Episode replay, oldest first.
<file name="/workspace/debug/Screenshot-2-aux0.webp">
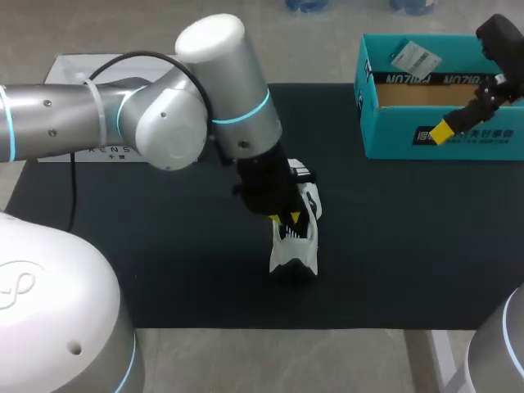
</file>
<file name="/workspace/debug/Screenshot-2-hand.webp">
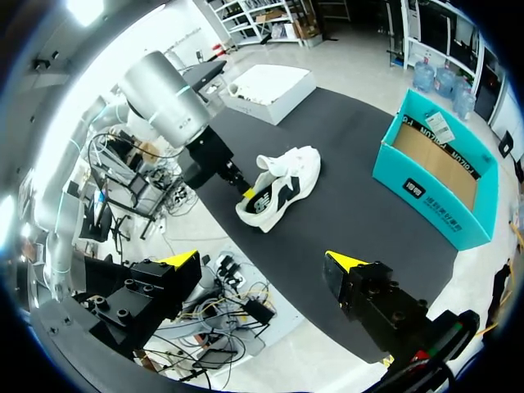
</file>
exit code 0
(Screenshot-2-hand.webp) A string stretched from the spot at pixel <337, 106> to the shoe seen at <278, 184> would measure 43.7 centimeters.
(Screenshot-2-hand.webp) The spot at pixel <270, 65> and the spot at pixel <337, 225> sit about 80.4 centimeters from each other.
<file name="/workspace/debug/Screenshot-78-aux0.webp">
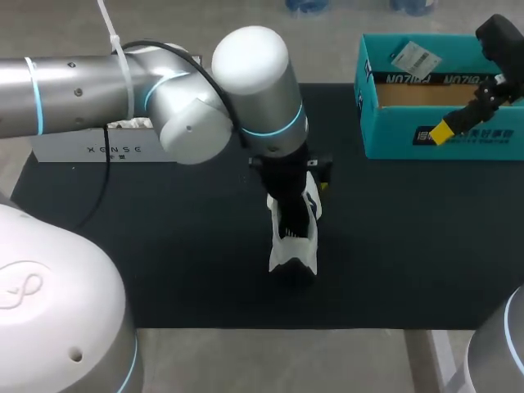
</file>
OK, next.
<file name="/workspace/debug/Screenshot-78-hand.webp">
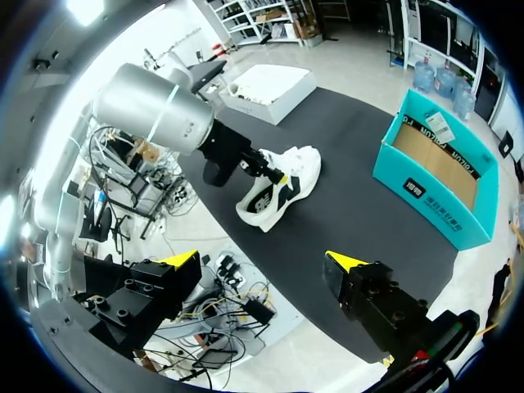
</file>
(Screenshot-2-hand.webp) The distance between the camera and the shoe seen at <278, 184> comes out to 42.1 centimeters.
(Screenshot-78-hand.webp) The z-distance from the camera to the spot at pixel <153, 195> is 174.0 centimeters.
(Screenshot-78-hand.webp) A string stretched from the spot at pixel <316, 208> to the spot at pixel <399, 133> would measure 40.3 centimeters.
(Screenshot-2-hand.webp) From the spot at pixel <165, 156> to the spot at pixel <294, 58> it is 271.4 centimeters.
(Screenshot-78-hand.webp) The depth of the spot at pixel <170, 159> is 213.3 centimeters.
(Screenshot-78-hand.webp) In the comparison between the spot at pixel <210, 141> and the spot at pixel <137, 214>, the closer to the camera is the spot at pixel <210, 141>.
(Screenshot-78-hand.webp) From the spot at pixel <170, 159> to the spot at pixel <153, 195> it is 64.0 centimeters.
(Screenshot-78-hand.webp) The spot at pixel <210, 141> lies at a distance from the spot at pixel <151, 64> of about 158.7 centimeters.
